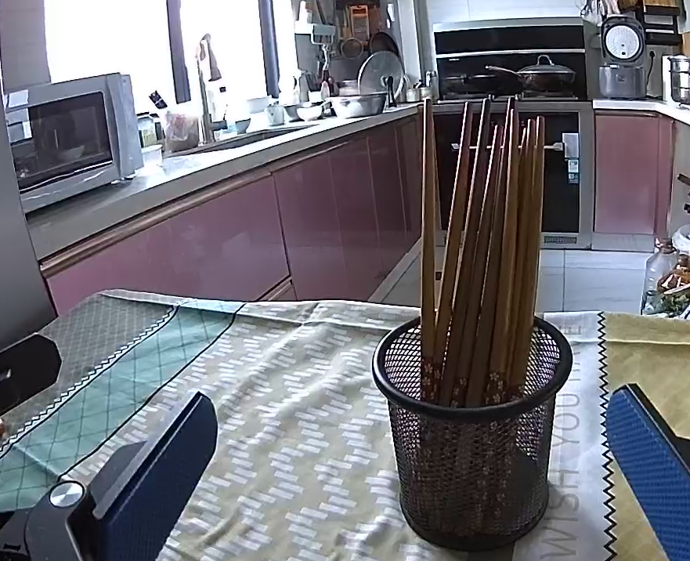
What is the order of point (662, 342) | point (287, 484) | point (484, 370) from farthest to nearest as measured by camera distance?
point (662, 342) → point (287, 484) → point (484, 370)

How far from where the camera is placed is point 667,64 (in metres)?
1.708

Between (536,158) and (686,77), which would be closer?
(536,158)

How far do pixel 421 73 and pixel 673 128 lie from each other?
5.143ft

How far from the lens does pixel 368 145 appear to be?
188.9cm

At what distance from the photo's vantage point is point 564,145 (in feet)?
7.029

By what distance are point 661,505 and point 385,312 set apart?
368mm

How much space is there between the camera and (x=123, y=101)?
3.254ft

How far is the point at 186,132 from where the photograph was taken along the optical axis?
1.576 metres

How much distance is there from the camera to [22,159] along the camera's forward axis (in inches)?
31.24

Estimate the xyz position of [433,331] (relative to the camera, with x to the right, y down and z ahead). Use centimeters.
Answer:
(4.4, 2.5, 23.8)

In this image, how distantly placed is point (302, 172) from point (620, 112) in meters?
1.613

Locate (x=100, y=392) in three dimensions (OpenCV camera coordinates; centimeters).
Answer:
(-22.3, 10.1, 38.7)

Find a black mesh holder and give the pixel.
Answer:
(471, 435)

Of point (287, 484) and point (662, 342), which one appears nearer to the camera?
point (287, 484)

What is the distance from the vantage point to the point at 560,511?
217 millimetres

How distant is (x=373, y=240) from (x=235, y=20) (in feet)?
4.324

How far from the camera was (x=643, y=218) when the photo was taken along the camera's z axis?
2.116m
